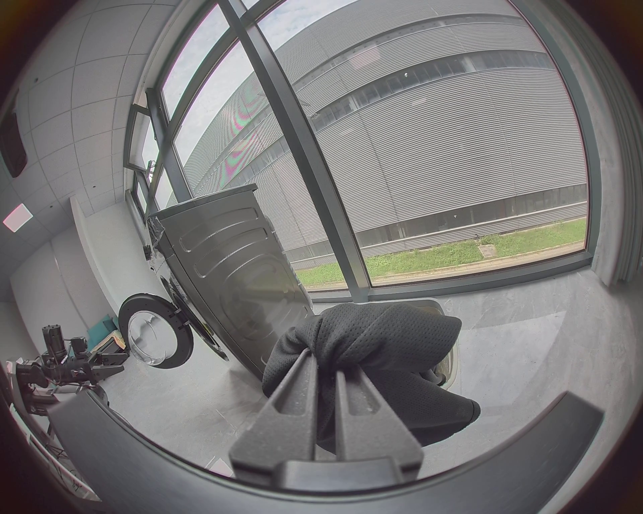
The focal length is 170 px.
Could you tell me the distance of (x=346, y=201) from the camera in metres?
0.916

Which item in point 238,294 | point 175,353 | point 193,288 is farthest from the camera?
point 175,353

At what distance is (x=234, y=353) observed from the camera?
46.3cm

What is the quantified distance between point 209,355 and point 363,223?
147.7 cm

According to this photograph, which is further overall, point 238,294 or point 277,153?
point 277,153

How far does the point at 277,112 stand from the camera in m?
0.660

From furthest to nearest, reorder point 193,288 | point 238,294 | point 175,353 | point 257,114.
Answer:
1. point 257,114
2. point 175,353
3. point 238,294
4. point 193,288

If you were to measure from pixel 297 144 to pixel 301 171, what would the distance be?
0.128 m

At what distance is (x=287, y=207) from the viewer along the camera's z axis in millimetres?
1073

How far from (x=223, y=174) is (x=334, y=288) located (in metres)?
1.233

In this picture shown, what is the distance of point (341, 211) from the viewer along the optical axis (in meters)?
0.907

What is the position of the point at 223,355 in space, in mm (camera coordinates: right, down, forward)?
(-431, 439, 636)

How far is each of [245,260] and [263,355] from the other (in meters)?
0.339

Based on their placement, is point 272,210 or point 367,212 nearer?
point 367,212

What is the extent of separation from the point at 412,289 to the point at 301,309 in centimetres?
61.9

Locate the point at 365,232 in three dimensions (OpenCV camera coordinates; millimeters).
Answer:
(247, -131, 953)

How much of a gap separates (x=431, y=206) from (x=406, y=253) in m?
0.285

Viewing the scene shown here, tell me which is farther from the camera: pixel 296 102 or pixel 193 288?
pixel 296 102

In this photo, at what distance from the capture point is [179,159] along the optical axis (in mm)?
1373

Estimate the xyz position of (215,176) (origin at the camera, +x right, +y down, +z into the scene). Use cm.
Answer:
(-89.1, -66.4, 123.8)

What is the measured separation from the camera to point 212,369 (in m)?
0.934

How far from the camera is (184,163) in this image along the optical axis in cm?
136.0

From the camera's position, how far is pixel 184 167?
1386mm
